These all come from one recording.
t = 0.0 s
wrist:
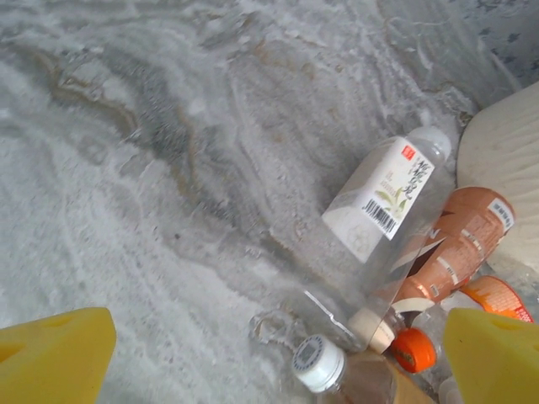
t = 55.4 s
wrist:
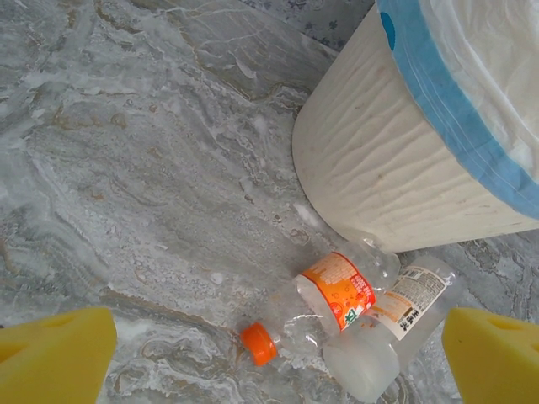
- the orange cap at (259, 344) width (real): 2 cm.
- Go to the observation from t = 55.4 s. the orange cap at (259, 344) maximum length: 3 cm.
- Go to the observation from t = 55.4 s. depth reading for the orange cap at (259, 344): 25 cm.
